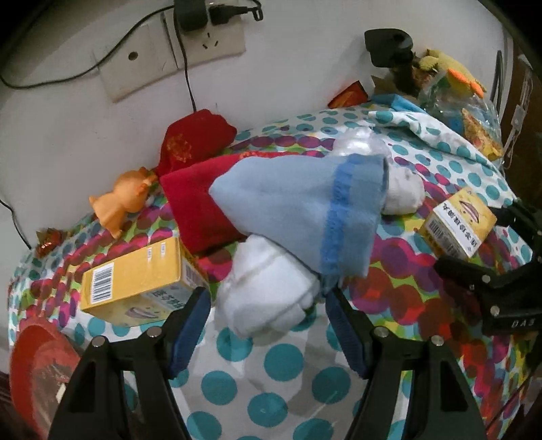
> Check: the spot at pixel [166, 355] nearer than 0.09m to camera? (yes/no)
yes
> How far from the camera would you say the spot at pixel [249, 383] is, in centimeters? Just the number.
10.5
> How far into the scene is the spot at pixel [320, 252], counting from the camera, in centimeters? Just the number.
8.4
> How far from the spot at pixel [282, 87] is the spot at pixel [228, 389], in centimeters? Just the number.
34.2
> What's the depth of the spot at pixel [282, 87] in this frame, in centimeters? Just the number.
24.4
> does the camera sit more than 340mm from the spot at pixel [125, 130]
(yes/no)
no
